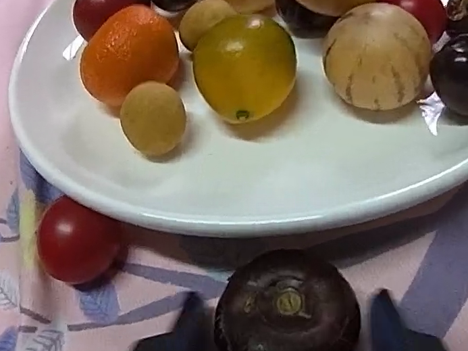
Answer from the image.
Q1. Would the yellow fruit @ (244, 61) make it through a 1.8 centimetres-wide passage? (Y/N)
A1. N

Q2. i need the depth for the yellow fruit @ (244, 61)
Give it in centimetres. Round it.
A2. 14 centimetres

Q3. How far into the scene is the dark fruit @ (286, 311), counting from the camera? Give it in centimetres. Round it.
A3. 11 centimetres

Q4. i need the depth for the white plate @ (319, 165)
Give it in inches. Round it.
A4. 6 inches

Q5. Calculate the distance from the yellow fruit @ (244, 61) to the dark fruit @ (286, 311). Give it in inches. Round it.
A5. 3 inches

